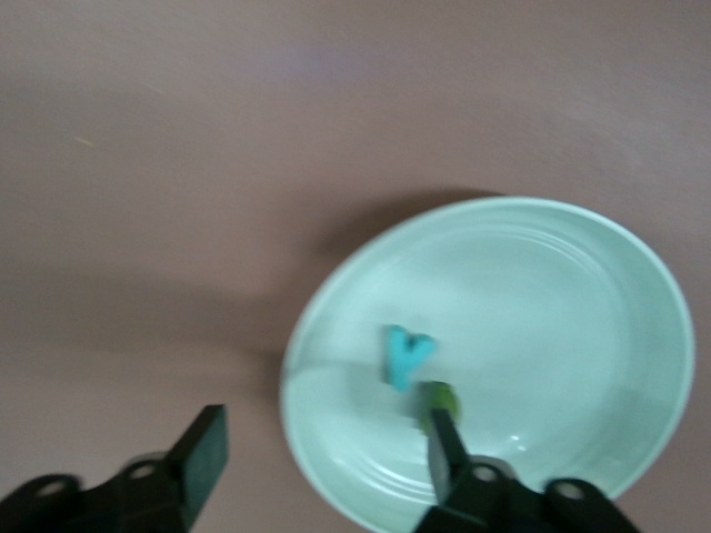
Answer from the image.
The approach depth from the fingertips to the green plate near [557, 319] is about 5.7 cm.
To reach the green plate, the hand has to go right.
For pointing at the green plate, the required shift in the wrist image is up.
